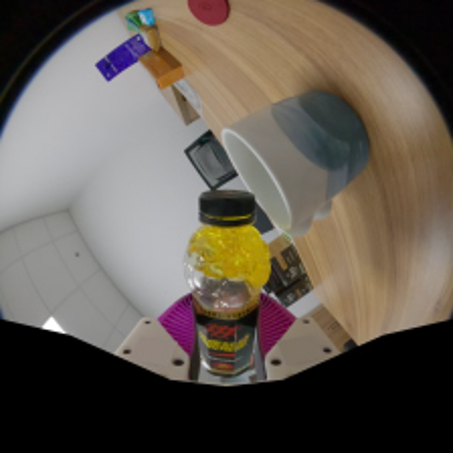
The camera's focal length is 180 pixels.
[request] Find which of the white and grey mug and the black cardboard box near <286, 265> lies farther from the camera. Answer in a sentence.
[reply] It's the black cardboard box.
